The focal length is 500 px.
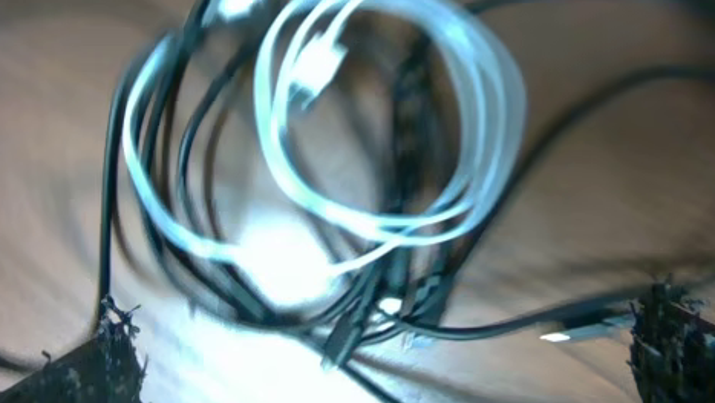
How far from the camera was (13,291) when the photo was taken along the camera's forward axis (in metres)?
0.245

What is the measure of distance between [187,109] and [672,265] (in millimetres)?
209

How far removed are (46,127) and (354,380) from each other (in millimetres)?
183

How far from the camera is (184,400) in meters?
0.232

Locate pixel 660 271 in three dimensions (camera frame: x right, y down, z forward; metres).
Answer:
(0.117, 0.027, 0.189)

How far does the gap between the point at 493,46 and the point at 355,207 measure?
0.086 metres

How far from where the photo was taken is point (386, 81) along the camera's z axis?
20.2 centimetres

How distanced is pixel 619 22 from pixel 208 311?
0.208 meters

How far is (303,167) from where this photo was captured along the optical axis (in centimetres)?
21.2

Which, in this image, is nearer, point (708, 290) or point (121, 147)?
point (708, 290)

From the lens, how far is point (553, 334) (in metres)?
0.198

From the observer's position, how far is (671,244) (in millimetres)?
187

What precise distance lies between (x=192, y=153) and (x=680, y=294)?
208 mm

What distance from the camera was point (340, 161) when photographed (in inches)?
8.22

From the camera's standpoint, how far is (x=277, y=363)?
22.2 centimetres

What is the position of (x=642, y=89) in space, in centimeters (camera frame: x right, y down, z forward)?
(10.9, -4.3, 18.4)

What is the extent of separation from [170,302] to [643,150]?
209 millimetres

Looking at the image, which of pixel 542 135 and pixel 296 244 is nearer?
pixel 542 135

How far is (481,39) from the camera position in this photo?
0.635 ft

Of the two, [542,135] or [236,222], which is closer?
[542,135]

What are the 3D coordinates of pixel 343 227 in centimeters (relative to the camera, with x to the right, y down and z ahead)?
(-0.6, 1.1, 21.1)
